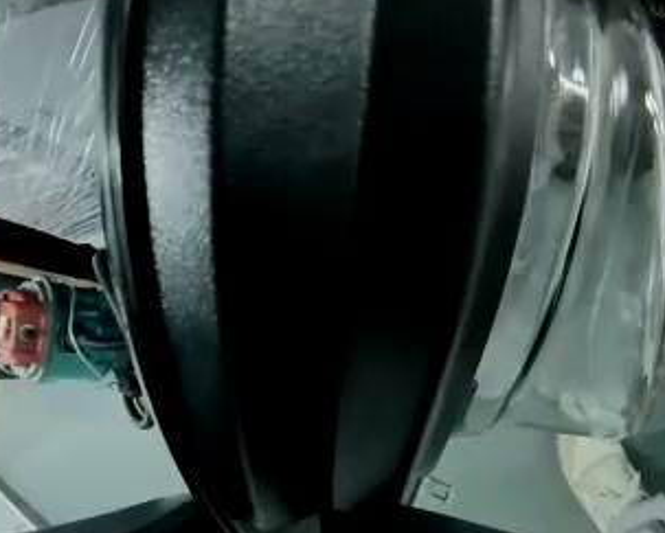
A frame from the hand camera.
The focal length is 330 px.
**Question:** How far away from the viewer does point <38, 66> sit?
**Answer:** Looks like 28.6 cm.

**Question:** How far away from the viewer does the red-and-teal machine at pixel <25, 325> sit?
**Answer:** Looks like 61.0 cm.

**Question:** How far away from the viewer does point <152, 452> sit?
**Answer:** Looks like 82.8 cm.

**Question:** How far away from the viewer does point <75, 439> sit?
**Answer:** Looks like 99.1 cm.

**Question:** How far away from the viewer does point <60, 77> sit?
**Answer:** Looks like 31.2 cm.

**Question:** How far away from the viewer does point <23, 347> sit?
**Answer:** Looks like 60.0 cm.

